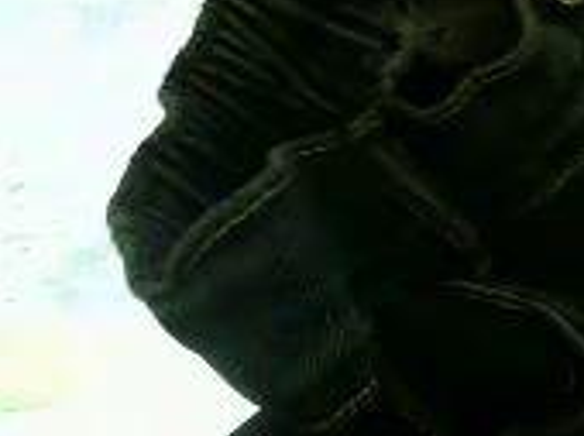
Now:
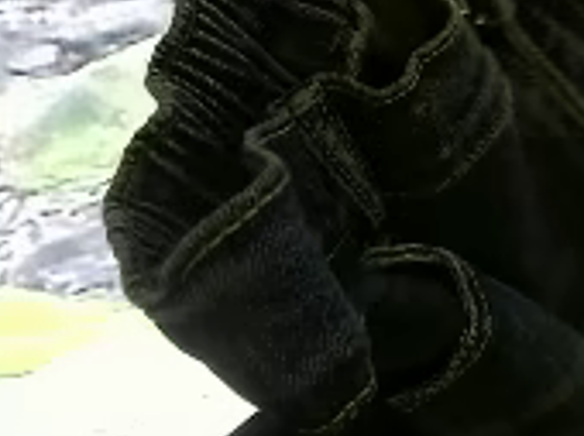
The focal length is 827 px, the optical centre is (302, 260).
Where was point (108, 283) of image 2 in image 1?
hidden
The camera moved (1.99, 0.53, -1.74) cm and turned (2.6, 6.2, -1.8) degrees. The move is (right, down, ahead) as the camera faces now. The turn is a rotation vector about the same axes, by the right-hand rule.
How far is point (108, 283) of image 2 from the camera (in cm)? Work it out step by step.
Same point in image 1: hidden, so can't triangulate
Depth ≈ 23.4 cm
